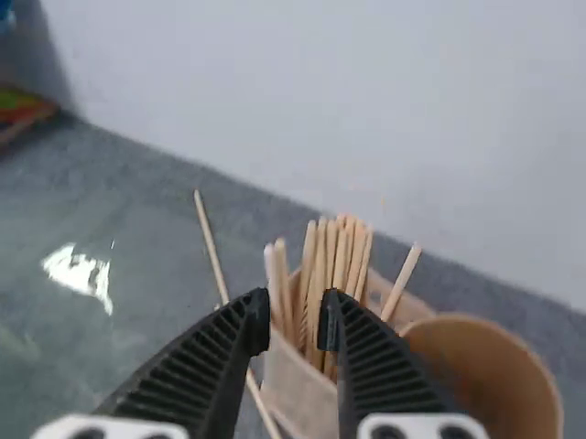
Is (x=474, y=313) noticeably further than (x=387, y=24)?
Yes

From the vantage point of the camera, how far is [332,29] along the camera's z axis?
35.6 centimetres

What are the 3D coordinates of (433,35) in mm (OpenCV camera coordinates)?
(114, -141, 328)

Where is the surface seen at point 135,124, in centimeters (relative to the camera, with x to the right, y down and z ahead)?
(-19.5, -11.5, 53.3)

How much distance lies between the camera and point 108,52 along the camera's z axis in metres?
0.465

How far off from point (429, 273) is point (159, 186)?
1.073ft

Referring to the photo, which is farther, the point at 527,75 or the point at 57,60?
the point at 57,60

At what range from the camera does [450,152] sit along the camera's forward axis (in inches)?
15.40

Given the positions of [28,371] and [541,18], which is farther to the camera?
[28,371]

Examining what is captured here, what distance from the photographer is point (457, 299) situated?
1.430 ft

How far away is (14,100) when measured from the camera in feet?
1.833

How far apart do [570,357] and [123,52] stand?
1.828 ft

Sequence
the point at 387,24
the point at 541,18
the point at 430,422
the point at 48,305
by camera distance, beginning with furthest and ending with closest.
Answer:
the point at 48,305 → the point at 387,24 → the point at 541,18 → the point at 430,422

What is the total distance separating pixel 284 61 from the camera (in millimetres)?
393

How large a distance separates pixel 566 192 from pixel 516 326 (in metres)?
0.143

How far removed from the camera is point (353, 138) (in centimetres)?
42.2

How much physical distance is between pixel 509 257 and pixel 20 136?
1.959ft

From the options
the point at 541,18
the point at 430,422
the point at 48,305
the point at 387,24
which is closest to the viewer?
the point at 430,422

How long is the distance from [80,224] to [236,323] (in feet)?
1.328

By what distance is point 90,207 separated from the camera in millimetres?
470

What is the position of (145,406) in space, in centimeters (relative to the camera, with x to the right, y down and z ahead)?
(-2.7, 3.7, 8.0)

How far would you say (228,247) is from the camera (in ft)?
1.482

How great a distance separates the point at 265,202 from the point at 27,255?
25.6 centimetres
